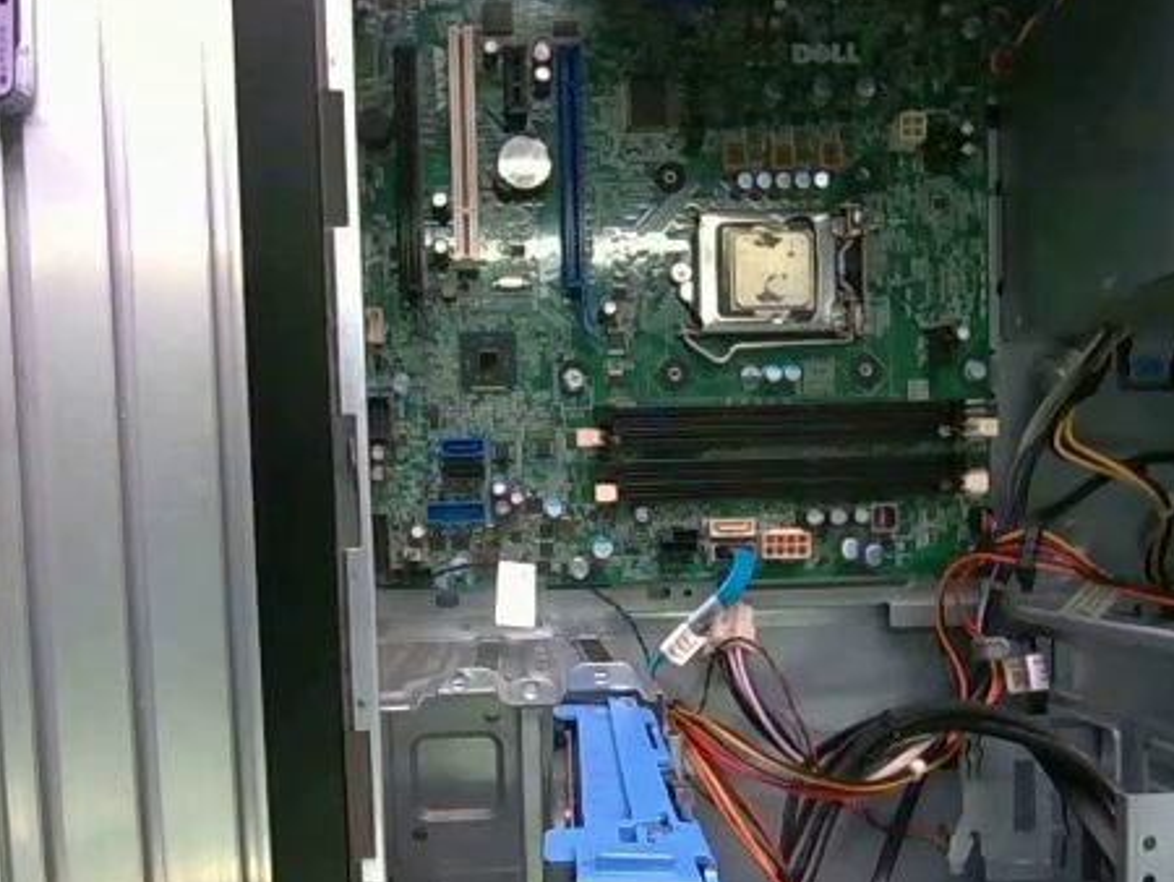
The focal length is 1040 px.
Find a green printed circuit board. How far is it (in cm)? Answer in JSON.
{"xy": [677, 238], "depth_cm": 39.4}
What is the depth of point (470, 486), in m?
0.394
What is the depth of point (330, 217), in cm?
24.0
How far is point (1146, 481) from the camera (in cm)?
35.6
